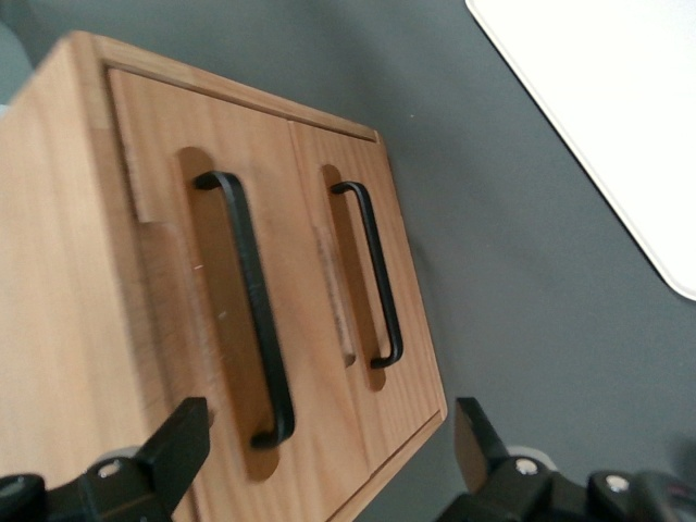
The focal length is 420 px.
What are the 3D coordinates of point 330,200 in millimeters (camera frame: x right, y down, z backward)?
(-21, -54, -375)

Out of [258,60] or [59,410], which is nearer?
[59,410]

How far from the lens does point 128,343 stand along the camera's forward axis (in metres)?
0.21

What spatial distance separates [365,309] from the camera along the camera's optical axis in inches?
15.18

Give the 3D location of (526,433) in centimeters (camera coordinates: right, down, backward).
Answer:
(18.4, 18.2, -44.0)

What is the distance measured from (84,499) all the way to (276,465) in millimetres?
195

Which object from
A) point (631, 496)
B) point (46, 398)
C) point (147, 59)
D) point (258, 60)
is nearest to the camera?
point (631, 496)

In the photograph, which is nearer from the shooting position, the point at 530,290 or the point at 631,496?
the point at 631,496

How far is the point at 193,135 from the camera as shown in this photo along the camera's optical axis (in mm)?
266

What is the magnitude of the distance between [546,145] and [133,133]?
0.35 meters

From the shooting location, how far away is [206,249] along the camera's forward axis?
25.4 centimetres

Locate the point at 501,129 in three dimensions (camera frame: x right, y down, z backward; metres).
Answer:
(0.150, -0.133, -0.422)

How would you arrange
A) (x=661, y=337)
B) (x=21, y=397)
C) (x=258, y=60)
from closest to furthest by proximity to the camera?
(x=21, y=397) → (x=661, y=337) → (x=258, y=60)

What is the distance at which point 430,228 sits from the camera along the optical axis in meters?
0.48

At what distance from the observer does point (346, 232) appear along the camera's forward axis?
386mm

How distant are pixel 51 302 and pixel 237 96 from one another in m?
0.18

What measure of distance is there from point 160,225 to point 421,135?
1.062 feet

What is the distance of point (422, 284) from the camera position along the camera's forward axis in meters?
0.49

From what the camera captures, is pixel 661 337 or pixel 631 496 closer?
pixel 631 496

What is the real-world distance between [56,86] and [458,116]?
35.6cm

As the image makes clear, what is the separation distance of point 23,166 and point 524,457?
308 millimetres

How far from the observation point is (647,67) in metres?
0.35

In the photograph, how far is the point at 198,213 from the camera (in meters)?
0.26
